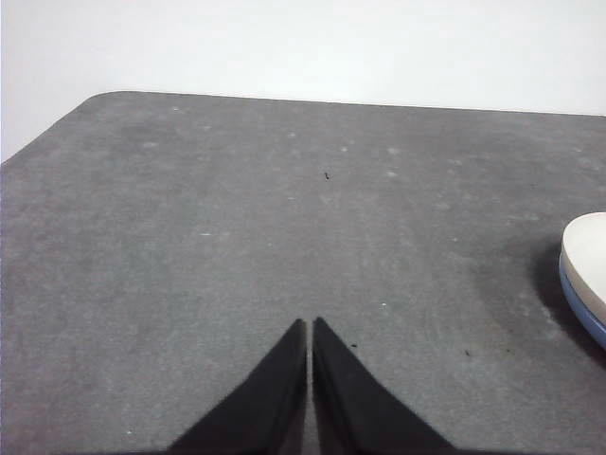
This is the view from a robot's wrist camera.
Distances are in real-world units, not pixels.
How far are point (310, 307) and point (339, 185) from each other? Around 192 mm.
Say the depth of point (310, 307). Around 299 mm.
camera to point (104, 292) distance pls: Around 298 mm.
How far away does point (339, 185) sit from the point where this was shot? Around 459 mm.
